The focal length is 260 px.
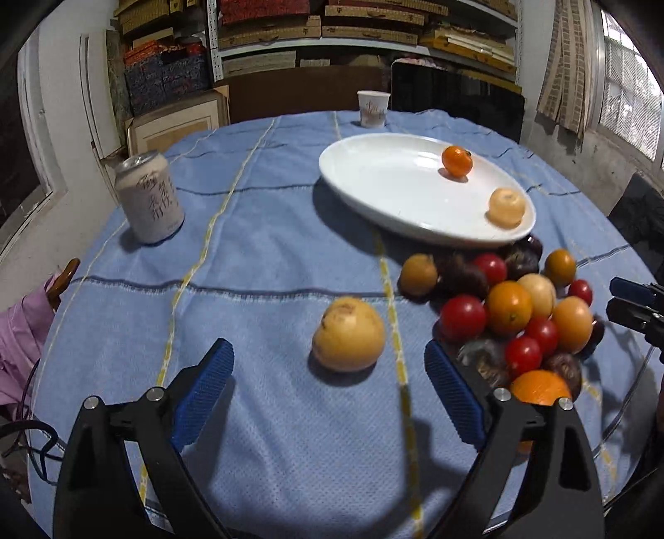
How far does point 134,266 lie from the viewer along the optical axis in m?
0.200

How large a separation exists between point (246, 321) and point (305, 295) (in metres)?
0.045

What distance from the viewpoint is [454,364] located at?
8.5 centimetres

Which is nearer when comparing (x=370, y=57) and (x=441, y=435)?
(x=441, y=435)

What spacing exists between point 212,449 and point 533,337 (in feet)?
0.676

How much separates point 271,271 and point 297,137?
36.2 centimetres

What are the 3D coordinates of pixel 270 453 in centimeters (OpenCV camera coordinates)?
(-2.9, 9.1, 10.3)

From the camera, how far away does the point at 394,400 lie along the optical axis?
0.414ft

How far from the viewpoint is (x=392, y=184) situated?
0.280 m

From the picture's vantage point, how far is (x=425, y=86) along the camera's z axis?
3.356ft

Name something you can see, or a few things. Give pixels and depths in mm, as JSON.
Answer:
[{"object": "plate", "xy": [374, 183], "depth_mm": 280}, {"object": "tabletop", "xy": [270, 257], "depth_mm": 205}]

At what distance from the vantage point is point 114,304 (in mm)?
167

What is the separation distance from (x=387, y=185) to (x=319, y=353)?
0.220 metres

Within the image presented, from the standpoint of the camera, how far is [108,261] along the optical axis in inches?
8.05

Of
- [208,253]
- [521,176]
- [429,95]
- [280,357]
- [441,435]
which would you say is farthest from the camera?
[429,95]

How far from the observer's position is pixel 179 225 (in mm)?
241

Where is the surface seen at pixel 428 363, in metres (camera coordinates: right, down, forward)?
(0.046, 0.041, 0.106)

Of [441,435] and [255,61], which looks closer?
[441,435]
